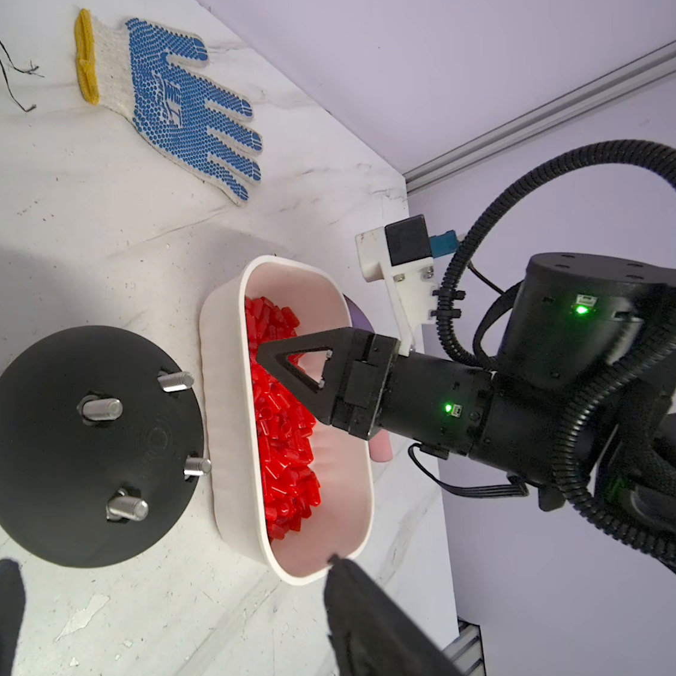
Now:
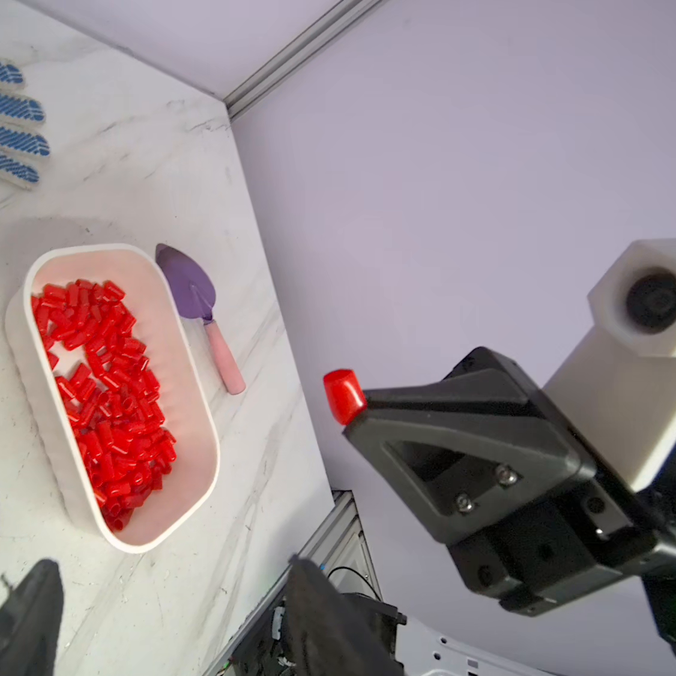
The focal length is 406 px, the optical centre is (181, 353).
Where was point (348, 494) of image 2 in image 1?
[475, 629]
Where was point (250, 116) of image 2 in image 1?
[427, 195]
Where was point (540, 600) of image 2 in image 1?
moved
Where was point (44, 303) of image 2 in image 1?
hidden
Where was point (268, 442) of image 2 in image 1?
[399, 528]
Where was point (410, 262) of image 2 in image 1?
hidden
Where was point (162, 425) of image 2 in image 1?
[310, 465]
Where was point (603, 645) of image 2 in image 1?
out of view
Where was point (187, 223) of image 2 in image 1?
[357, 276]
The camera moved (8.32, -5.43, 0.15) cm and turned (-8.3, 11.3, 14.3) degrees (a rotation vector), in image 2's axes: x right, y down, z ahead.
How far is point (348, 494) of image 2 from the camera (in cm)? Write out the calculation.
Same point in image 1: (475, 629)
Lens distortion: small, but non-square pixels can throw off triangulation
Depth ≈ 76.6 cm
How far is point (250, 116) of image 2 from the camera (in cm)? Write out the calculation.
Same point in image 1: (427, 195)
Lens distortion: small, but non-square pixels can throw off triangulation
Depth ≈ 77.0 cm
